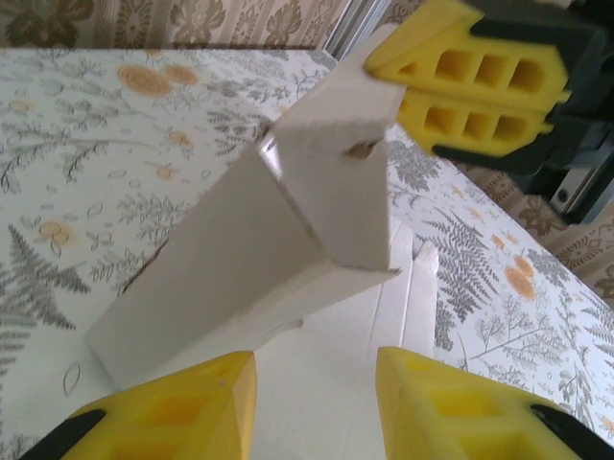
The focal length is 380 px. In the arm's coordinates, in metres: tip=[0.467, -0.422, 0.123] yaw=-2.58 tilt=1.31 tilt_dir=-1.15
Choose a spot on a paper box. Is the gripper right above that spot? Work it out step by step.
Paper box: at (284, 239)
Spot straight below the gripper: below the image
Error right in the image ≈ -0.018 m
Error up in the image ≈ 0.022 m
Image right, in the arm's axes = (cos(yaw), sin(yaw)) = (cos(-2.58), sin(-2.58)) = (-0.846, -0.533)
Image up, in the arm's axes = (-sin(yaw), cos(yaw)) = (0.533, -0.846)
Move = error right × image right + error up × image up = -0.018 × (-0.846, -0.533) + 0.022 × (0.533, -0.846) = (0.027, -0.009) m
Target = tip + move = (0.467, -0.422) + (0.027, -0.009) = (0.494, -0.431) m
Distance to move = √(0.027² + (-0.009)²) = 0.028 m
Lined up (within 0.02 m)? 0.028 ≥ 0.02, so no
